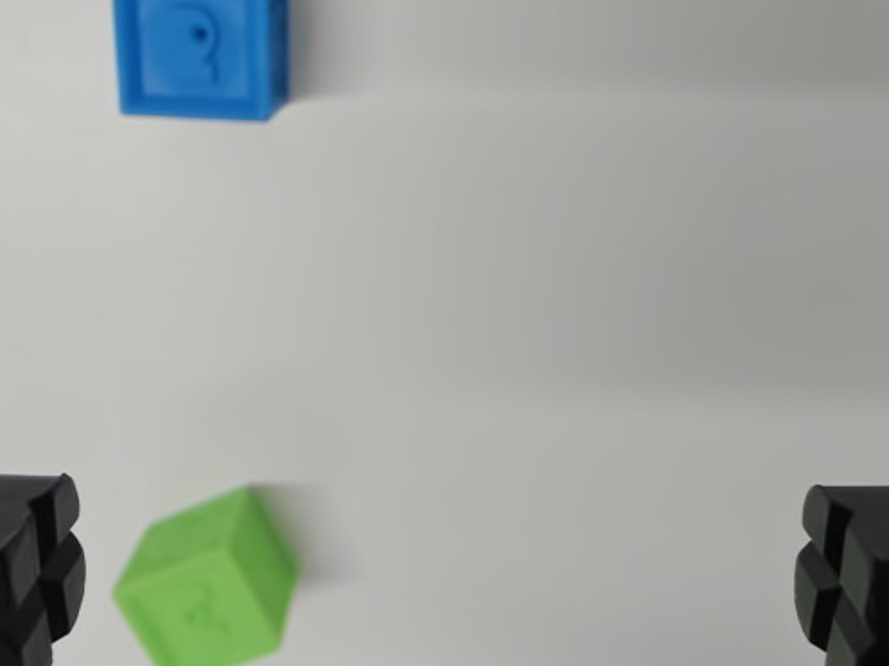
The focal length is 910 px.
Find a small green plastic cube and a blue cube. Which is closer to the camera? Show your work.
Small green plastic cube: pixel (203, 589), depth ≈ 38.9 cm
Blue cube: pixel (203, 29), depth ≈ 33.0 cm
Compare the depths: 33.0 < 38.9
Closer to the camera: blue cube
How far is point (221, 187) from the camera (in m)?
0.394
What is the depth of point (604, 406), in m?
0.426
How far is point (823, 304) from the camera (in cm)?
41.3
